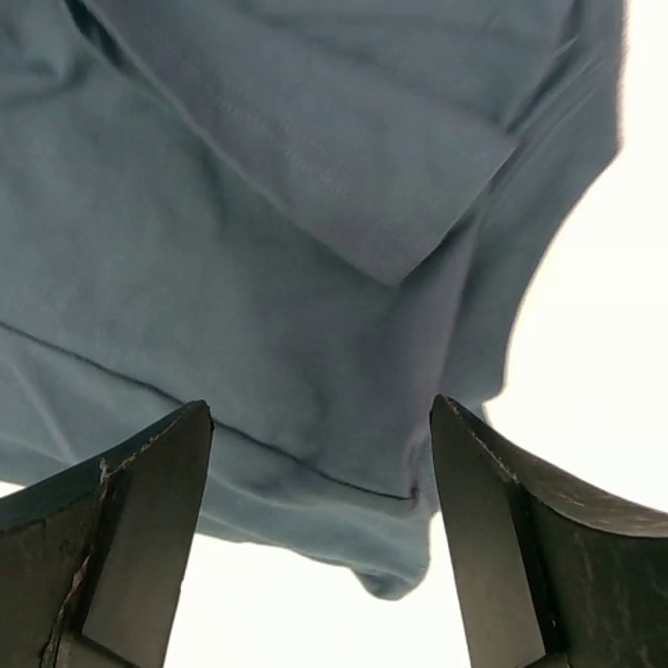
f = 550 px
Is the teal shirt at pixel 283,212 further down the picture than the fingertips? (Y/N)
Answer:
N
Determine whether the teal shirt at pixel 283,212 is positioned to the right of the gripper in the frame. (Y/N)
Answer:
N
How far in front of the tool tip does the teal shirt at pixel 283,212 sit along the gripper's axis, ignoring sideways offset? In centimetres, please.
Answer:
6.5 centimetres
